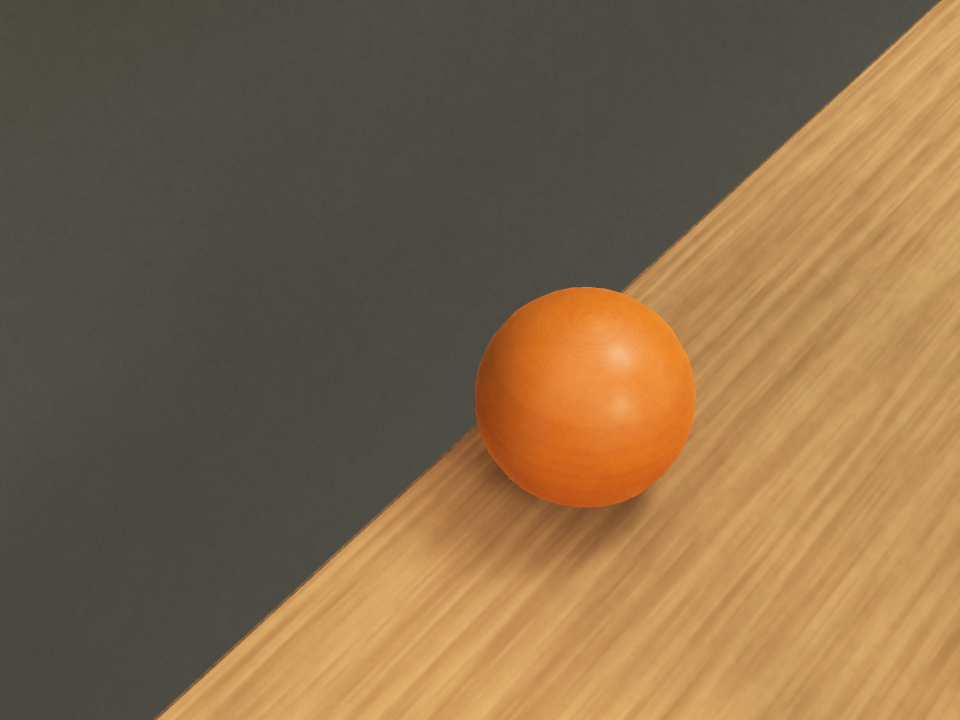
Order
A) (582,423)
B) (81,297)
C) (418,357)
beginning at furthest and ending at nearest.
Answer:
(418,357)
(81,297)
(582,423)

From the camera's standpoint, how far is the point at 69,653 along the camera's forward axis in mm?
687

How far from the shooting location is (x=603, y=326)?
1.348 feet

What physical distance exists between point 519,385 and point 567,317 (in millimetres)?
24

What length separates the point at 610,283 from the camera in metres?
1.01

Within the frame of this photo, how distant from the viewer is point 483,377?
0.42 metres

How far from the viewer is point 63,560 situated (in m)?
0.65

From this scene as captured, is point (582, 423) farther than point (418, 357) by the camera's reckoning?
No

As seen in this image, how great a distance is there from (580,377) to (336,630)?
4.01 inches

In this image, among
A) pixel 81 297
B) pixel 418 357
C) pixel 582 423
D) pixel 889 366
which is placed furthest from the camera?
pixel 418 357

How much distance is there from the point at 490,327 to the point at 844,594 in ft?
1.57

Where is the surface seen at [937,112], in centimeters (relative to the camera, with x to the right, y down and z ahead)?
(19.1, -10.4, 60.1)

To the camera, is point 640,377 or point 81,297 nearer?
point 640,377

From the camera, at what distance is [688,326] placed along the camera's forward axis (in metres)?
0.51

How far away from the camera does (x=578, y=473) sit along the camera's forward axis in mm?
411

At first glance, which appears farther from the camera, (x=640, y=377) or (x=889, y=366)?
(x=889, y=366)

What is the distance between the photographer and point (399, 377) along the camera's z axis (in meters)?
0.82

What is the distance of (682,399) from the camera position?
417 millimetres

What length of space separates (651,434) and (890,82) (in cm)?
28.0

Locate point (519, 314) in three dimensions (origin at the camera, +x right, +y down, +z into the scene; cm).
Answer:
(1.2, -1.3, 42.6)

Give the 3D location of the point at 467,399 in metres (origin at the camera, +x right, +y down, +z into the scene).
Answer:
(-0.008, 0.025, 0.908)

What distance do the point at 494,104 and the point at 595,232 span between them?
0.656ft

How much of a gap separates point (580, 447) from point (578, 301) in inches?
1.72
